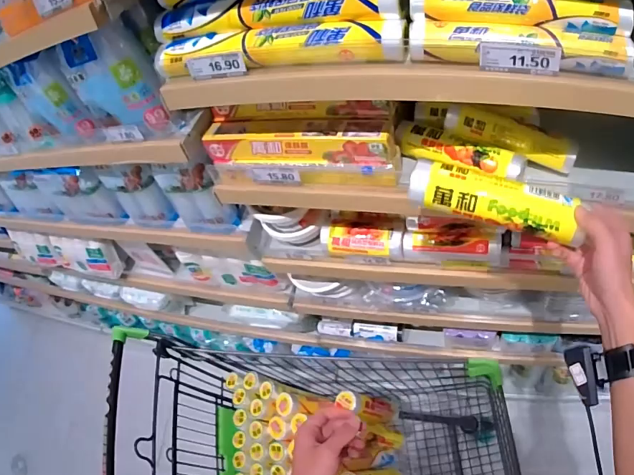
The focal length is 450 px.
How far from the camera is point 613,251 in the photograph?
0.39 m

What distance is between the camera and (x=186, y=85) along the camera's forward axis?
0.59 meters

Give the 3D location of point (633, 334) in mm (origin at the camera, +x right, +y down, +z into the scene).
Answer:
(325, 106, 370)

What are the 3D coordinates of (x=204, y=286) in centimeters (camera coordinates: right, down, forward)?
(-31.9, 13.4, 121.8)

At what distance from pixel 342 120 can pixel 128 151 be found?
1.391 feet

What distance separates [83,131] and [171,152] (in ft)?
0.69

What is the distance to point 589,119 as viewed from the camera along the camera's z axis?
555 mm

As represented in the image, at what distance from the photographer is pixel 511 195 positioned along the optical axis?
0.45m

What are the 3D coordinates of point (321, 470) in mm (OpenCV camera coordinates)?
(-7, 266, 462)

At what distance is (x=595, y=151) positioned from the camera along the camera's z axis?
56.5 centimetres

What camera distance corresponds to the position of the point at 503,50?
0.42 metres

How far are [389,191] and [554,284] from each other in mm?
404

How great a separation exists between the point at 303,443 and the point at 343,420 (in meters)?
0.06

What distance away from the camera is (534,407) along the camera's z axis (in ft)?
4.51

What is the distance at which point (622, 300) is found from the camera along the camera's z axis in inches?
14.88

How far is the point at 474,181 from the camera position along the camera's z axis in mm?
461
